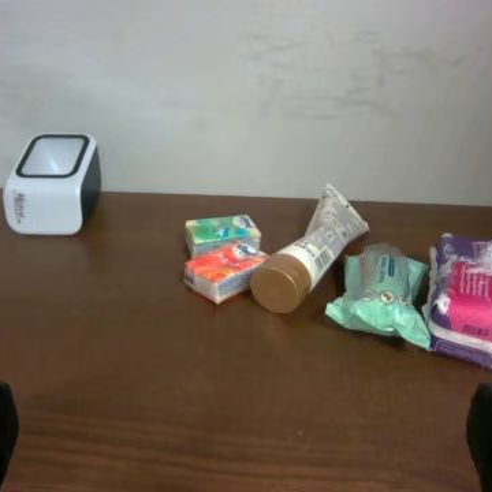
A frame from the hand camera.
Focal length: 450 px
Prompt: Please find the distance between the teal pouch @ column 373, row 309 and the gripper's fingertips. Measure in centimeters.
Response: 27.7

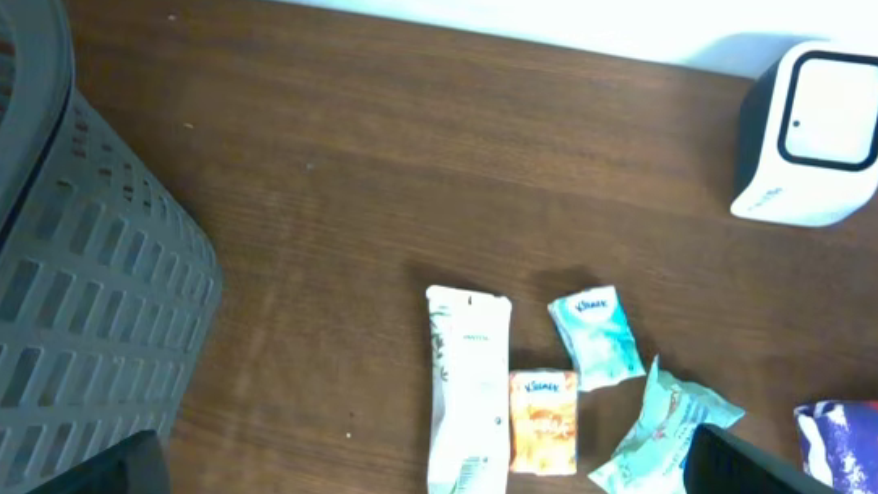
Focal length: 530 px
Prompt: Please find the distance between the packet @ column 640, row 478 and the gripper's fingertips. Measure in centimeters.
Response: 33.2

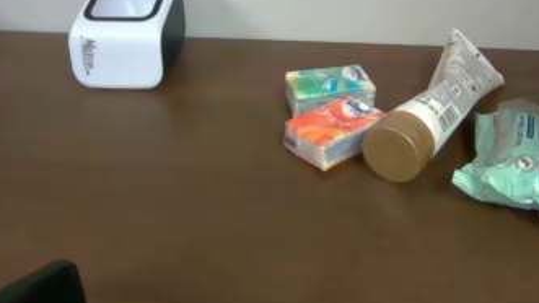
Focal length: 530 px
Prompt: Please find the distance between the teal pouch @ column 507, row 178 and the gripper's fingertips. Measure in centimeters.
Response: 27.8

